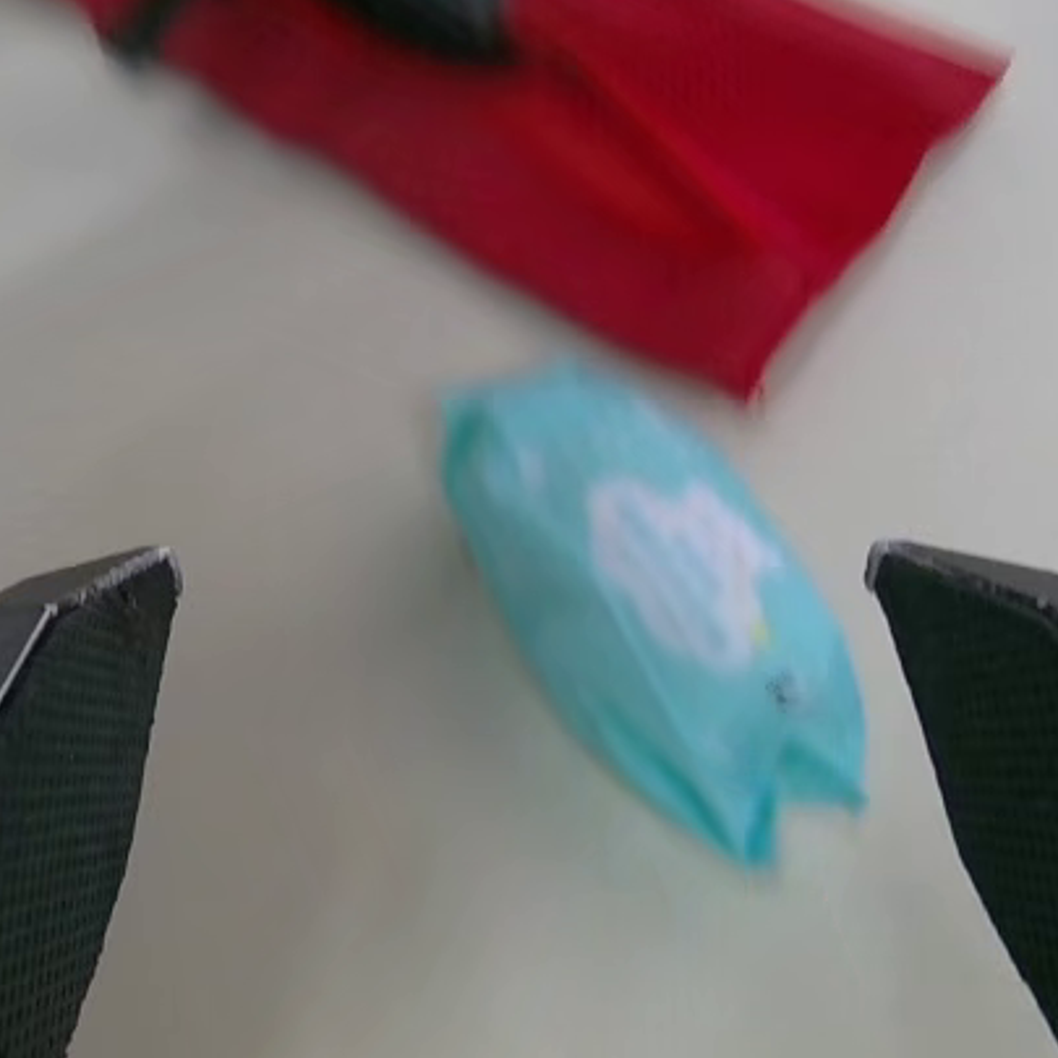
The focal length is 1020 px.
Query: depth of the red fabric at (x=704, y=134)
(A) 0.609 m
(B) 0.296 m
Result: (B) 0.296 m
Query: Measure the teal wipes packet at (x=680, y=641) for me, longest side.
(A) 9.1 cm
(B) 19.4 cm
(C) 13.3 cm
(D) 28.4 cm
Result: (A) 9.1 cm
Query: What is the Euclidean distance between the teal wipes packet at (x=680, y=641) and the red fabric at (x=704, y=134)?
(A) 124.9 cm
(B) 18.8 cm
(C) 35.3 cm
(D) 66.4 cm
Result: (B) 18.8 cm
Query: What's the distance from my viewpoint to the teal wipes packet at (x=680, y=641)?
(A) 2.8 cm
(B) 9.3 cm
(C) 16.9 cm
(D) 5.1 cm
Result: (C) 16.9 cm
